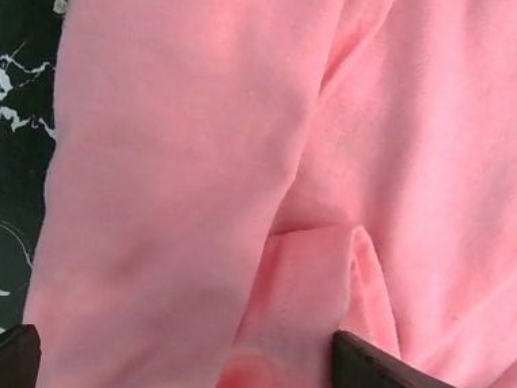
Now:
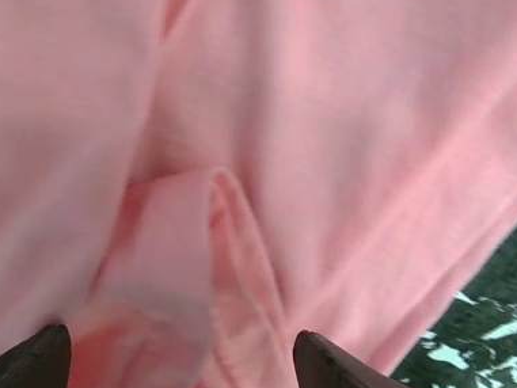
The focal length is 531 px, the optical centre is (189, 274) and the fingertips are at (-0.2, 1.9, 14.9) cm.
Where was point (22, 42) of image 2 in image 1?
[170, 104]
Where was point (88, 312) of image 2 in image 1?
[225, 364]
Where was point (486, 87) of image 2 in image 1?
out of view
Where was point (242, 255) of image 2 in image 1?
[367, 305]
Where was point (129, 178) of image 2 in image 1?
[268, 233]
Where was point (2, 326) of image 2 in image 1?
[130, 373]
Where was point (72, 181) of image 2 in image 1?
[212, 237]
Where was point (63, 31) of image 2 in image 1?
[212, 94]
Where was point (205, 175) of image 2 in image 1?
[338, 231]
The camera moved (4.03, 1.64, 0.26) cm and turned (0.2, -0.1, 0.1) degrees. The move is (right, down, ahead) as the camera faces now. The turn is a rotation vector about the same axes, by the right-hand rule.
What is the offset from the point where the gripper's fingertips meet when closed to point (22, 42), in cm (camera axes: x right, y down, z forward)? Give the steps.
Same point in image 1: (170, 104)
Lens distortion: small
With the camera's turn undone = (170, 104) rotated by (-0.2, 0.1, -0.1) degrees = (171, 106)
Disparity in x = 171 - 22 = 149 px
Pixels from centre = 171 - 189 = -18 px
Depth = (focal length * move right - pixels from centre * move ahead) / disparity = (531 * 4.03 - (-18) * 0.26) / 149 = (2139.93 - (-4.68)) / 149 = 2144.61 / 149 = 14.4 cm
Right of the camera = (x - centre x) * depth / focal length = (22 - 189) * 14.4 / 531 = -4.5 cm
Down from the camera = (y - centre y) * depth / focal length = (42 - 274) * 14.4 / 531 = -6.3 cm
Offset = (right, down, depth) - fingertips = (-4.5, -6.3, 14.4) - (-0.2, 1.9, 14.9) = (-4.3, -8.2, -0.5) cm
If I closed now, would that point be between the fingertips? no
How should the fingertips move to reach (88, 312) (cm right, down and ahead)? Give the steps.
Same point in image 1: (225, 364)
Lens distortion: small
With the camera's turn undone = (225, 364) rotated by (-0.2, 0.1, -0.1) degrees = (226, 366)
Disparity in x = 226 - 88 = 138 px
Pixels from centre = 226 - 189 = 37 px
Depth = (focal length * move right - pixels from centre * move ahead) / disparity = (531 * 4.03 - 37 * 0.26) / 138 = (2139.93 - 9.62) / 138 = 2130.31 / 138 = 15.4 cm
Right of the camera = (x - centre x) * depth / focal length = (88 - 189) * 15.4 / 531 = -2.9 cm
Down from the camera = (y - centre y) * depth / focal length = (312 - 274) * 15.4 / 531 = 1.1 cm
Offset = (right, down, depth) - fingertips = (-2.9, 1.1, 15.4) - (-0.2, 1.9, 14.9) = (-2.7, -0.8, 0.5) cm
If I closed now, would that point be between the fingertips? maybe
